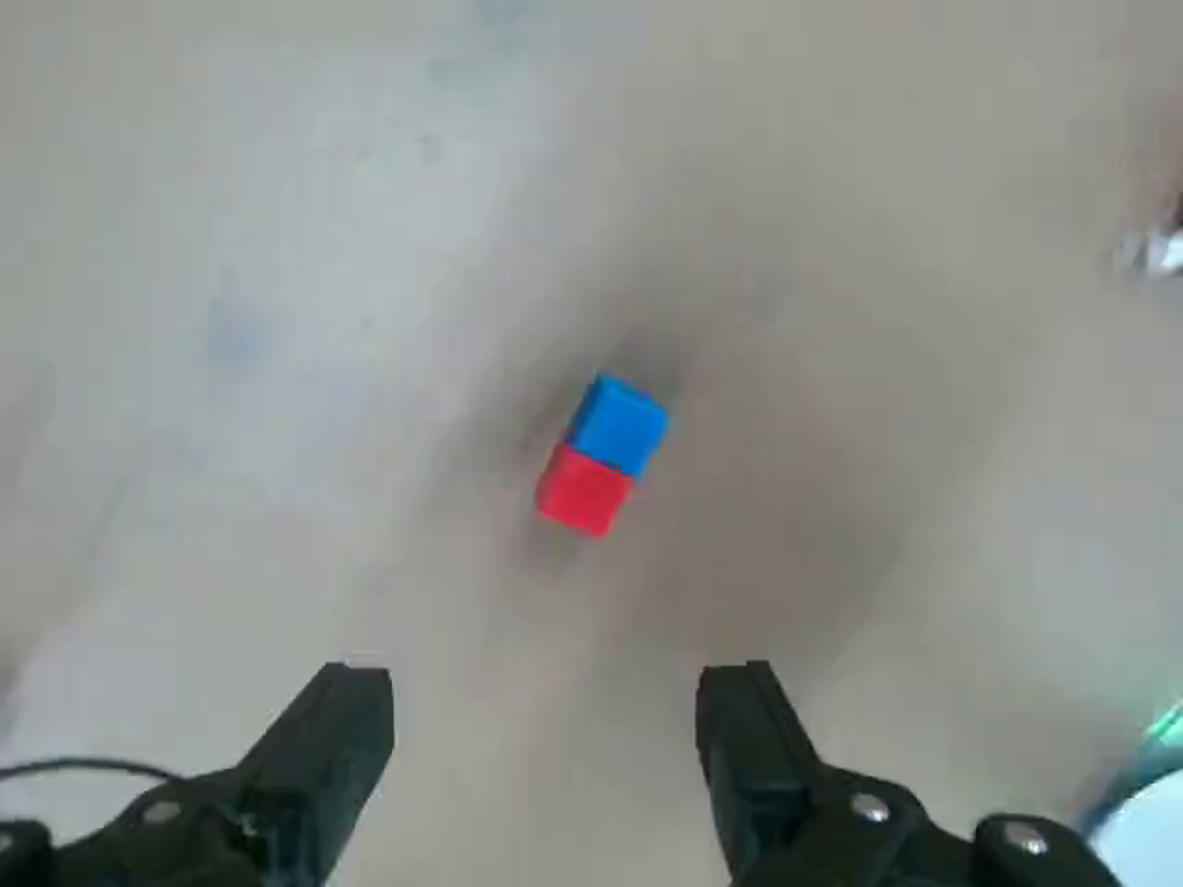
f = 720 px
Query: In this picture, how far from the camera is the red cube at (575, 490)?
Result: It's 333 mm away.
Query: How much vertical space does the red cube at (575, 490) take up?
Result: It stands 36 mm high.
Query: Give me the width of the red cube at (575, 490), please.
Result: Maybe 39 mm.
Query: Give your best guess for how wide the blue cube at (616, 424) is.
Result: That'd be about 40 mm.
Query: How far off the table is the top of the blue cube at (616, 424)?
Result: Its top is 34 mm up.
